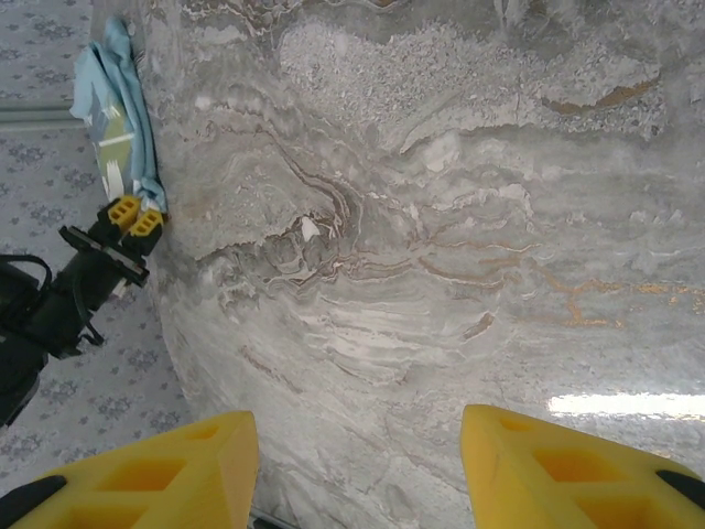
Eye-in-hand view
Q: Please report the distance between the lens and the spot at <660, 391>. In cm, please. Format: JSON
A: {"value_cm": 16.8}
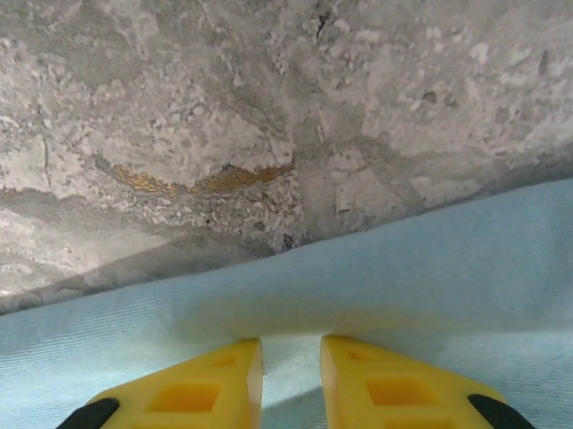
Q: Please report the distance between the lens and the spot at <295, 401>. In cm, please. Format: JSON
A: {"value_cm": 10.3}
